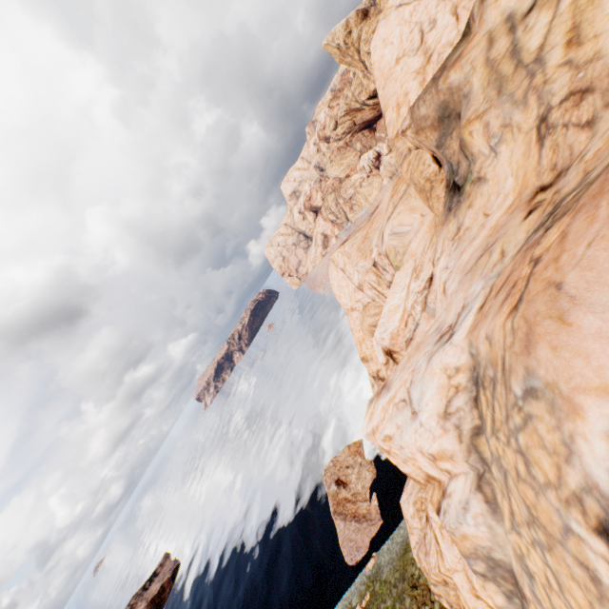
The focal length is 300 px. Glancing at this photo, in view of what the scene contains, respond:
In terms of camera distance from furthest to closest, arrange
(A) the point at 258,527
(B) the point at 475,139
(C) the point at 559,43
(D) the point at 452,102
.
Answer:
1. (A) the point at 258,527
2. (D) the point at 452,102
3. (B) the point at 475,139
4. (C) the point at 559,43

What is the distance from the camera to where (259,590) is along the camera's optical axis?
45.2 meters

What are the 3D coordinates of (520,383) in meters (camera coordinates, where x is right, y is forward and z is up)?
(2.82, 3.98, -1.04)

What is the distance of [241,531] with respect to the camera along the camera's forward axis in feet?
201

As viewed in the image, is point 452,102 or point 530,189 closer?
point 530,189

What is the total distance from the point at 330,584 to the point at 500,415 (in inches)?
1653

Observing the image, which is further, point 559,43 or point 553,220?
point 559,43

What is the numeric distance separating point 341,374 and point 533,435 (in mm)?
59836

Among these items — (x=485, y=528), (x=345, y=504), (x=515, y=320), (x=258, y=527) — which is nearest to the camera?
(x=515, y=320)

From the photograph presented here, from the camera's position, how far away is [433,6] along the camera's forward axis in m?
19.4

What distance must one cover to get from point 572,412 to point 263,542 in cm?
6324

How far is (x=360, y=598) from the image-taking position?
2923cm

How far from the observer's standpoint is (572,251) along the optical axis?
11.5 ft

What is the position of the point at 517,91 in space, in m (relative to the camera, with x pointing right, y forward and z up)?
(6.19, 8.86, 6.19)

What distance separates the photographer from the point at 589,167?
5059 mm

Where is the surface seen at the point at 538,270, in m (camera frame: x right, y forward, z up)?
(3.19, 4.16, 0.46)

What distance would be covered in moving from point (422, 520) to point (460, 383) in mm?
21489

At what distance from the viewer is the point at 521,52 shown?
30.1ft

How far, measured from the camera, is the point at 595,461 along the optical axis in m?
2.78

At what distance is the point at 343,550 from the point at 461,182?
39.2 metres

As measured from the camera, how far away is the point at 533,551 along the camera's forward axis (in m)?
4.55

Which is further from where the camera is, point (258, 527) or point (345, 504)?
point (258, 527)

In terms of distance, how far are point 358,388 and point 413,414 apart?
4692cm
